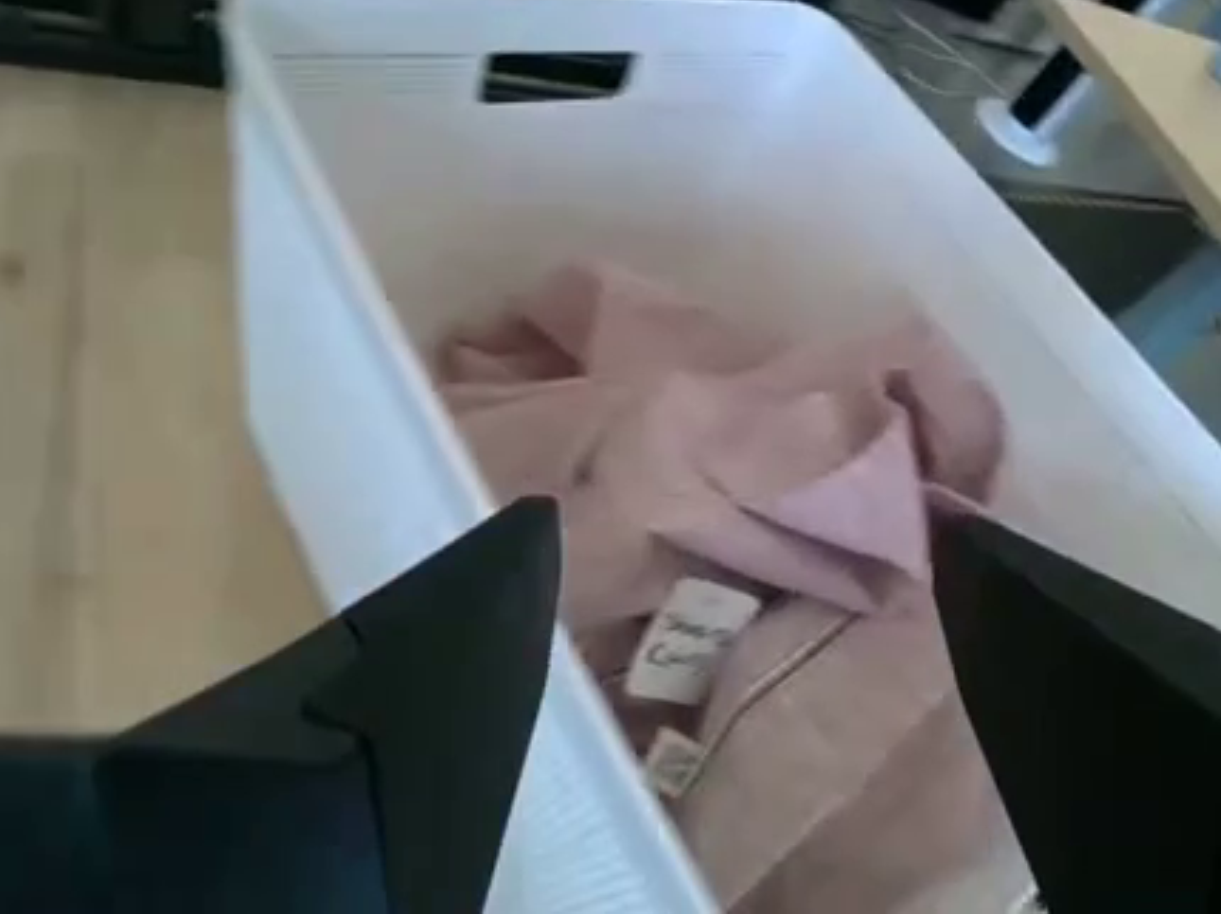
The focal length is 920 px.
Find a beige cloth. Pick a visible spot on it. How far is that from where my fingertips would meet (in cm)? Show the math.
Where the fingertips would meet: at (744, 557), depth ≈ 10.9 cm
Beige cloth: at (736, 449), depth ≈ 34.6 cm
Ahead = object depth - fingertip depth = 34.6 - 10.9 = 23.7 cm
Right of the fingertips ≈ 2.0 cm
Down from the fingertips ≈ 0.0 cm
Distance = √(ahead² + right² + down²) = √(23.7² + 2.0² + 0.0²) = 23.8 cm
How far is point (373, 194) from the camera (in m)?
0.40
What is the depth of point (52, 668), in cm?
35.7
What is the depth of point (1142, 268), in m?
2.63
